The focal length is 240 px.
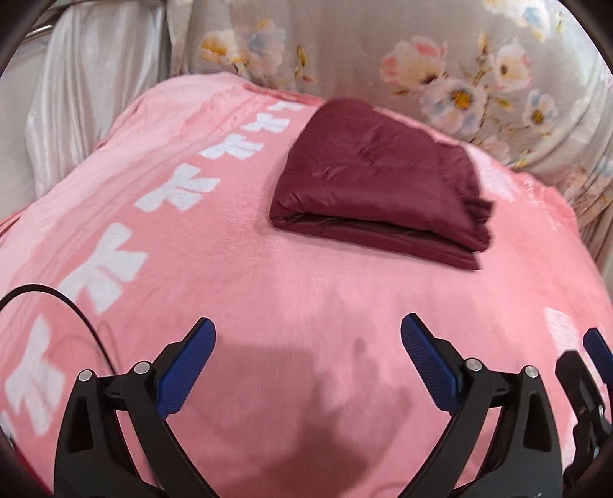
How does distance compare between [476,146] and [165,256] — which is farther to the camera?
[476,146]

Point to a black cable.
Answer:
[63, 297]

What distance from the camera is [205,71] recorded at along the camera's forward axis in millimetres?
543

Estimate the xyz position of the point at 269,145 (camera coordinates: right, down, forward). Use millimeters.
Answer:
(-69, -200, 422)

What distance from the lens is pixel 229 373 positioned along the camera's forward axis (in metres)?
0.14

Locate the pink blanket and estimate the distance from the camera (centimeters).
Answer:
[307,291], 20.0 centimeters

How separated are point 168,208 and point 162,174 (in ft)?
0.34

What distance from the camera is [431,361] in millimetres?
76

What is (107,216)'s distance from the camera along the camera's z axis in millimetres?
253

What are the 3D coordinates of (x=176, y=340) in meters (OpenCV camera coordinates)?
(-0.110, 0.078, 0.168)

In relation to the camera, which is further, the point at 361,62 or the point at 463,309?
the point at 361,62

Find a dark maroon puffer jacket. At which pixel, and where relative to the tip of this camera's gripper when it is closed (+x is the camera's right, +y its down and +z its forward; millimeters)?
(379, 184), offset (75, -100, 93)

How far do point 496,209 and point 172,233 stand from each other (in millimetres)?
564

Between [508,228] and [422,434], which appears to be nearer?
[422,434]

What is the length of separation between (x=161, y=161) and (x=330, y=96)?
0.51 meters

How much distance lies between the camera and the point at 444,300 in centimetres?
20.2

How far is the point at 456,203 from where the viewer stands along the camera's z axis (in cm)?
21.7

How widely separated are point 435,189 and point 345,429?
237 mm

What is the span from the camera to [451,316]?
0.622 feet

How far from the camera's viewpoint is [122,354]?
148mm
